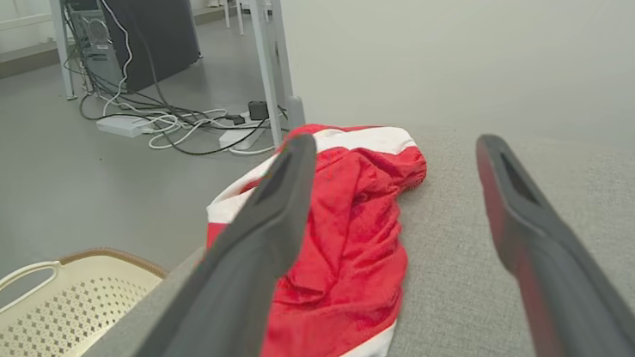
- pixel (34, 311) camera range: 0.77 metres
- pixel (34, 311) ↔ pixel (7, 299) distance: 0.04 metres
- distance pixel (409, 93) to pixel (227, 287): 0.82 metres
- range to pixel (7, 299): 0.76 metres
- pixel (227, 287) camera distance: 0.07 metres
